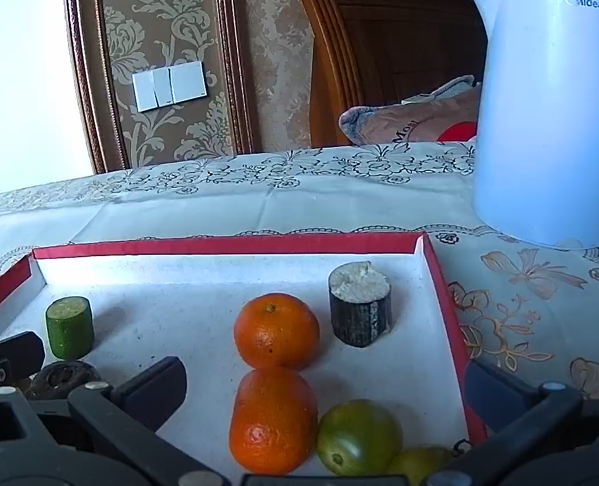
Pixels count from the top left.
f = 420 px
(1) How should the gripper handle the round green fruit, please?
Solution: Grip it gently to avoid bruising.
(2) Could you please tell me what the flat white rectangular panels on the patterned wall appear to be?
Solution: Wall switches
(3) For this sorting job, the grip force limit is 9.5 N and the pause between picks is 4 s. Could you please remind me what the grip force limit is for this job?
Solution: 9.5 N
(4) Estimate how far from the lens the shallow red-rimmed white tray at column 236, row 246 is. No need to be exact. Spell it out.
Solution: eleven inches
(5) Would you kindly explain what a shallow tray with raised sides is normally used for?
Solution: It is used to hold items together and keep them from rolling away.
